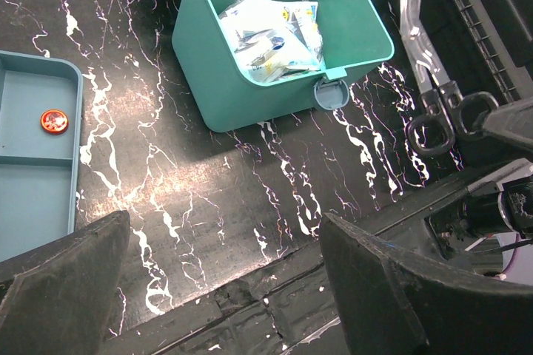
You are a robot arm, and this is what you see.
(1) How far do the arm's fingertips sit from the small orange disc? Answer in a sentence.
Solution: The small orange disc lies roughly 26.6 cm from the fingertips.
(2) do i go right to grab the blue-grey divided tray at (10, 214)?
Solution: nope
